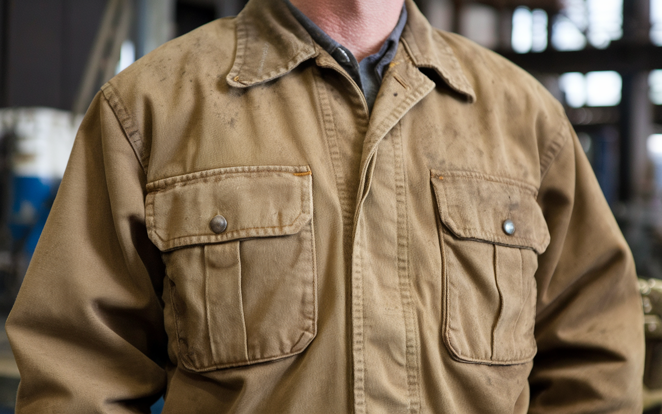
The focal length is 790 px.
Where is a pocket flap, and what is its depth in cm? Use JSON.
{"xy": [231, 201], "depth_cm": 68.2}
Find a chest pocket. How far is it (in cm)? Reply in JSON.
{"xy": [237, 264], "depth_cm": 67.5}
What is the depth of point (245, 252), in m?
0.677
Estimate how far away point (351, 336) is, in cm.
66.8
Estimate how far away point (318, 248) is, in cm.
68.4
